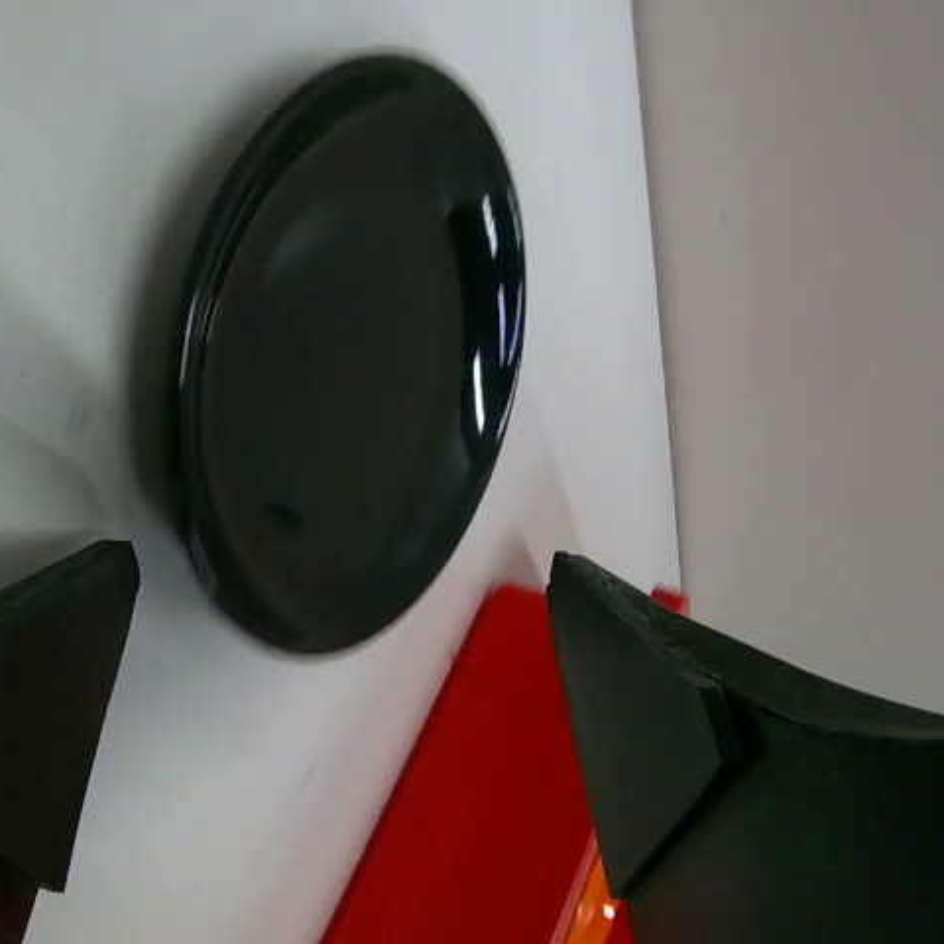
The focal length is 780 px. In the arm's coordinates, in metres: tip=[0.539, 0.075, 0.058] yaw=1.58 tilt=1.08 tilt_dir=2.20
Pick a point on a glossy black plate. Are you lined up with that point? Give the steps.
Glossy black plate: pixel (354, 309)
Going straight down, the gripper lands at: (231, 533)
Offset right in the picture ≈ 0.049 m
Offset up in the picture ≈ 0.041 m
Picture right, in the arm's axes = (cos(yaw), sin(yaw)) = (cos(1.58), sin(1.58)) = (-0.009, 1.000)
Picture up, in the arm's axes = (-sin(yaw), cos(yaw)) = (-1.000, -0.009)
Move = offset right * picture right + offset up * picture up = 0.049 * (-0.009, 1.000) + 0.041 * (-1.000, -0.009) = (-0.041, 0.049) m
New position = tip + move = (0.539, 0.075) + (-0.041, 0.049) = (0.498, 0.124) m
Distance to move = sqrt((-0.041)^2 + 0.049^2) = 0.064 m
Lined up (within 0.02 m)? 0.064 >= 0.02, so no
